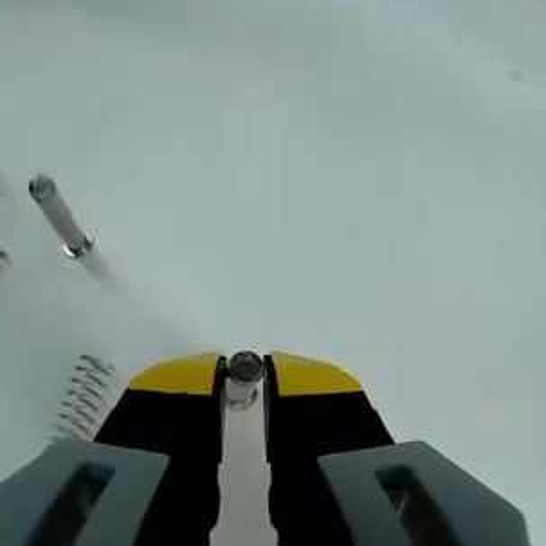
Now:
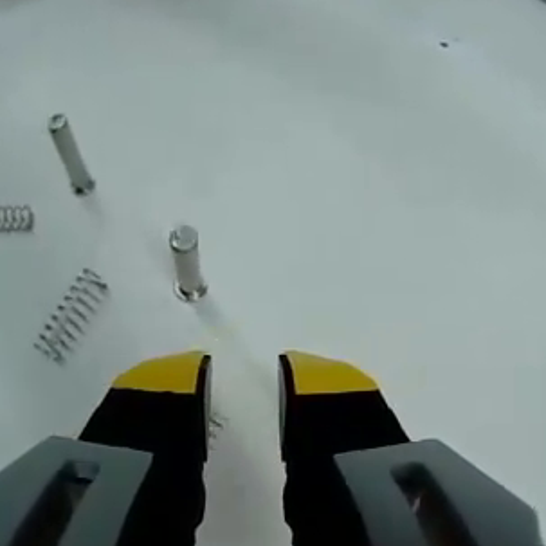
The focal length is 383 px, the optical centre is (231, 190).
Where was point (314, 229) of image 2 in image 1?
[199, 176]
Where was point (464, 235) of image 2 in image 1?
[367, 164]
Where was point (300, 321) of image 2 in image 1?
[186, 265]
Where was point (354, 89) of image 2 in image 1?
[246, 43]
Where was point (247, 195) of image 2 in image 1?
[133, 153]
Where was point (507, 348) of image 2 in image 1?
[432, 276]
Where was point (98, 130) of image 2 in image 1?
[2, 119]
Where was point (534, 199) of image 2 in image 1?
[452, 123]
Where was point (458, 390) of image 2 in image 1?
[376, 324]
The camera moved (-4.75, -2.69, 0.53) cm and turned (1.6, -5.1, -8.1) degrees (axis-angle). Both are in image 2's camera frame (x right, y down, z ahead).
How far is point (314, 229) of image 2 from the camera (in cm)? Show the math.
In image 1: (199, 176)
Lens distortion: small
With the camera's turn undone = (199, 176) rotated by (-1.6, 5.1, 8.1) degrees = (235, 185)
Shift in x = 235 - 314 = -79 px
Pixels from centre = 235 - 231 = 4 px
Depth = (focal length · move right - pixels from centre · move ahead) / shift = (383 · (-4.75) - 4 · 0.53) / (-79) = (-1819.25 - 2.12) / (-79) = -1821.37 / (-79) = 23.1 cm
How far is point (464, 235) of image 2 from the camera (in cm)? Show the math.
In image 1: (367, 164)
Lens distortion: too large to triangulate
Estimated depth ≈ 22.6 cm
